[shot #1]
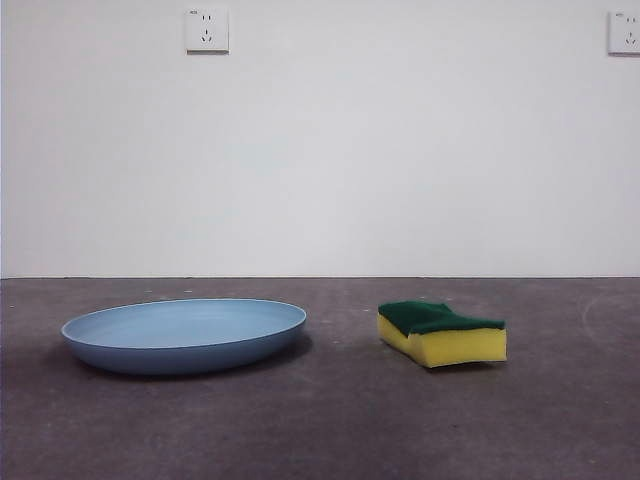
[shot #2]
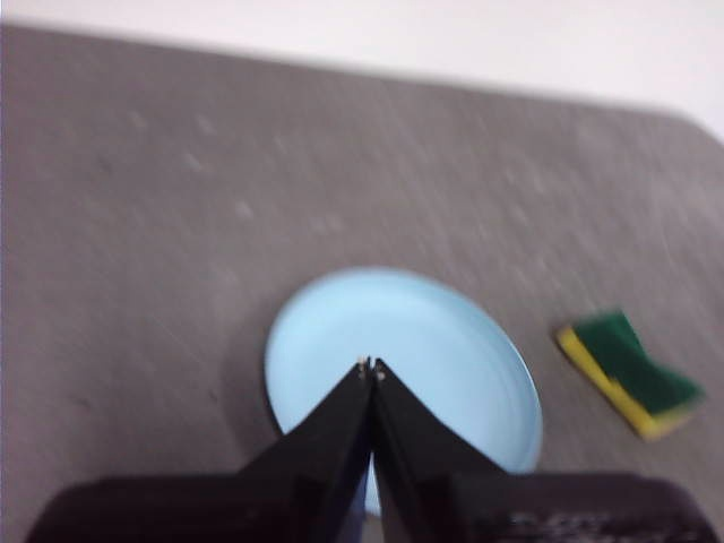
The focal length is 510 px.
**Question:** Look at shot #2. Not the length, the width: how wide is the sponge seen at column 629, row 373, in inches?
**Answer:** 2.1 inches

